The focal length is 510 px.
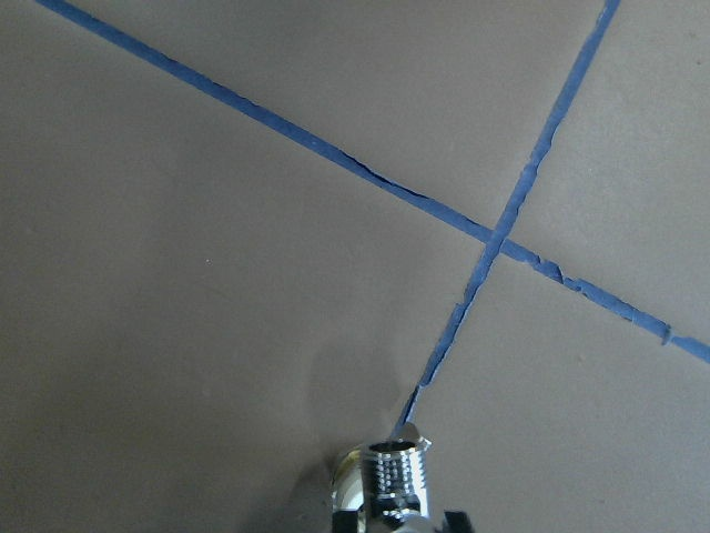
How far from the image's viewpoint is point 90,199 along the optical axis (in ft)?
1.072

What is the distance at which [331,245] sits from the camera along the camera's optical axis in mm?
331

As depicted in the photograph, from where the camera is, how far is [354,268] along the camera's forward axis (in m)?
0.330

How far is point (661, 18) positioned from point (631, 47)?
34 mm

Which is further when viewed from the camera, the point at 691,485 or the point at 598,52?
the point at 598,52

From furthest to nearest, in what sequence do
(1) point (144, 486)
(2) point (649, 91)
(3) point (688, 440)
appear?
(2) point (649, 91) > (3) point (688, 440) > (1) point (144, 486)

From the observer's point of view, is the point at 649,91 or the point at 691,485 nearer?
the point at 691,485

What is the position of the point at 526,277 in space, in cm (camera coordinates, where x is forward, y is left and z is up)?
(33.5, -11.1, -0.8)

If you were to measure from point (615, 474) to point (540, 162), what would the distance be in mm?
205

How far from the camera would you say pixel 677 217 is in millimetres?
346

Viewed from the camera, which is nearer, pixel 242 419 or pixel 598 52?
pixel 242 419

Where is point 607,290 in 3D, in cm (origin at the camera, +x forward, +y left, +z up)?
(33.6, -16.5, -1.7)

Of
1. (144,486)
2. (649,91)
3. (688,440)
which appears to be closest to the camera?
(144,486)

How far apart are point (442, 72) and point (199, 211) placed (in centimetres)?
18.9

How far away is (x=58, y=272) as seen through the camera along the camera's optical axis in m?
0.319

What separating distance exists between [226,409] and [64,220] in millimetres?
157

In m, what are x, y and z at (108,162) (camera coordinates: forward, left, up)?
(0.331, 0.160, 0.066)

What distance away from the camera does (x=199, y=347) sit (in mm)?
318

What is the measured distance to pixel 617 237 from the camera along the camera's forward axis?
0.342 metres

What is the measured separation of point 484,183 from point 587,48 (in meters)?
0.127

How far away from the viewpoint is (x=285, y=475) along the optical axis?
31.0cm

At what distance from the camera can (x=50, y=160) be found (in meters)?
0.329

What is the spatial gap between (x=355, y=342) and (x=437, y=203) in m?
0.106
